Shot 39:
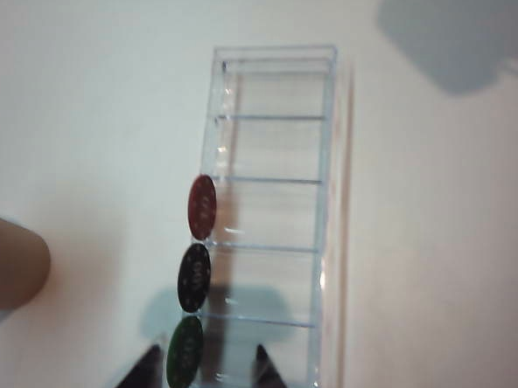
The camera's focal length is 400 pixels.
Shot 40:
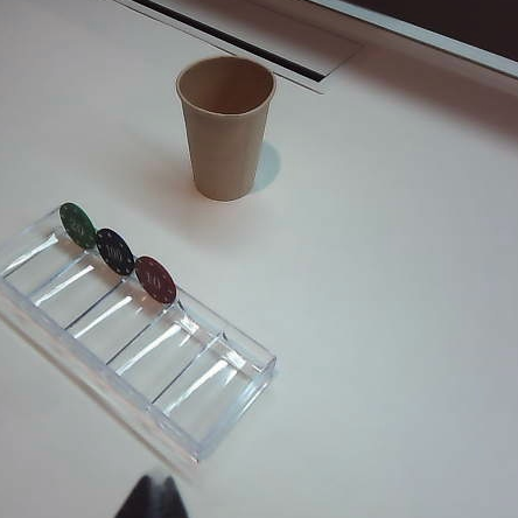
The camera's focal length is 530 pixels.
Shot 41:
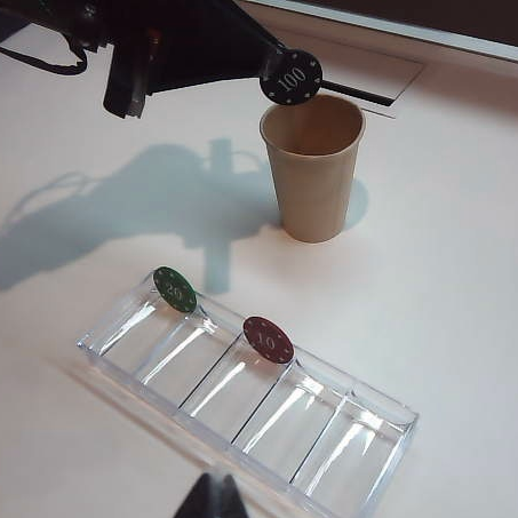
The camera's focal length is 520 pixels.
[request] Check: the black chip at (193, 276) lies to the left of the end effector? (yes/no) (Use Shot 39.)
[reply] Yes
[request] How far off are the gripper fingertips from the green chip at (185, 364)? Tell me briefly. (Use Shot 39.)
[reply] From the fingertips, the distance to the green chip at (185, 364) comes to 126 mm.
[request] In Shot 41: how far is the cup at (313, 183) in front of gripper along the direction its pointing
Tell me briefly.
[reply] The approach depth from the fingertips to the cup at (313, 183) is about 277 mm.
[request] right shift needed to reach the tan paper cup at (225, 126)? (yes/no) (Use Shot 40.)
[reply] Yes
